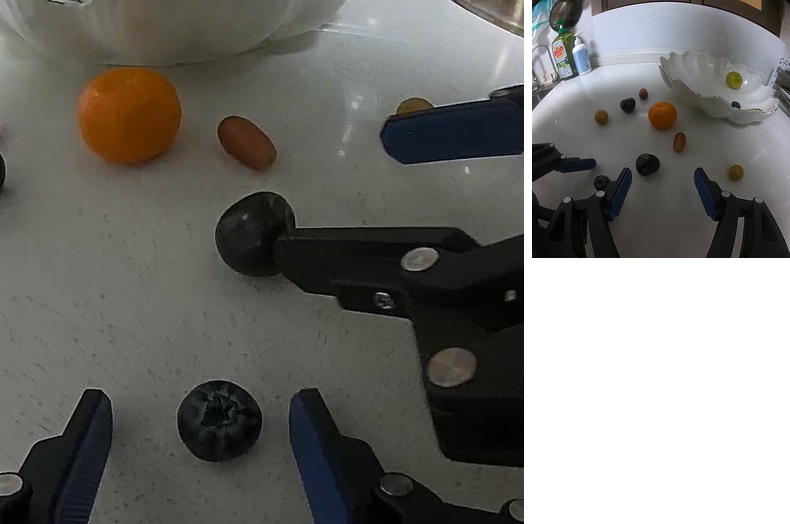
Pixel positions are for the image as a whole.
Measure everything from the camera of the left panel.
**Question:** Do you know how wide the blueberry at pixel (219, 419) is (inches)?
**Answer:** 0.9 inches, roughly.

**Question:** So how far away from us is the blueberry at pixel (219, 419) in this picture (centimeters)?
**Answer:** 11.3 centimeters.

